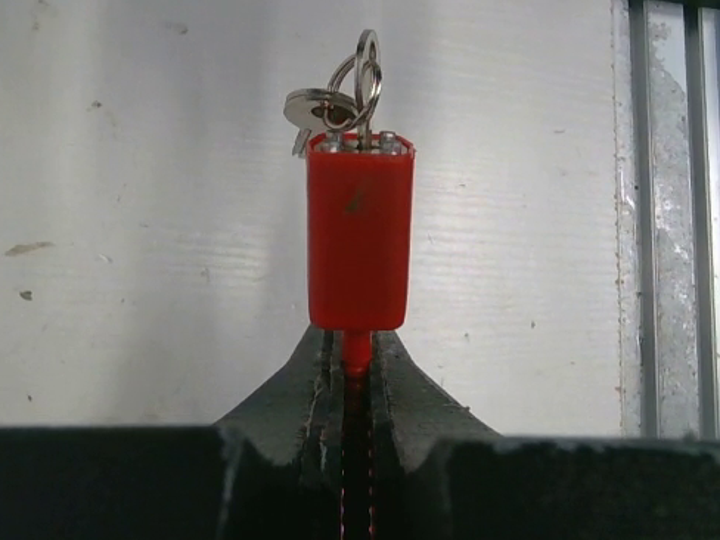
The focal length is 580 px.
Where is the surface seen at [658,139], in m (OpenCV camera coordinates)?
(0.136, -0.059, 0.261)

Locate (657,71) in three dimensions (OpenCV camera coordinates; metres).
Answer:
(0.137, -0.091, 0.264)

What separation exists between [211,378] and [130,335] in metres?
0.03

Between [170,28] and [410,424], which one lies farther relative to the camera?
[170,28]

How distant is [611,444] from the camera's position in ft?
0.11

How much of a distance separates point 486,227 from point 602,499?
0.690 ft

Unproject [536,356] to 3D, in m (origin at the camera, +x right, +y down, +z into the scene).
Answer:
(0.072, 0.035, 0.237)

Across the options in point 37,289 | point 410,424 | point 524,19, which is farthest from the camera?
point 524,19

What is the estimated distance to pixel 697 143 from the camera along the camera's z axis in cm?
26.5

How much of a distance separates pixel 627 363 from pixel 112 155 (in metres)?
0.22

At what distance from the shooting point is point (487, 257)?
0.774 feet

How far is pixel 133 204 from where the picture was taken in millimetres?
209

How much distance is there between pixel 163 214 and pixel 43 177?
0.04m

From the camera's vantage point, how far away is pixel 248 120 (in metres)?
0.22

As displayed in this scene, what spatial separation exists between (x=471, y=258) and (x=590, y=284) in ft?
0.18

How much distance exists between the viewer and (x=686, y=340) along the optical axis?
0.838ft

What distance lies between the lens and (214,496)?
0.107 feet

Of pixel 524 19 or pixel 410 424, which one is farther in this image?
pixel 524 19

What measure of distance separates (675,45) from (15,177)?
286mm

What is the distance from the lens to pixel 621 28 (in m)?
0.26

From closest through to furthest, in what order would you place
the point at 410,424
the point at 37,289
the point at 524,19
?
the point at 410,424
the point at 37,289
the point at 524,19

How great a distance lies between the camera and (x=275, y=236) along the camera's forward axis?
8.61 inches
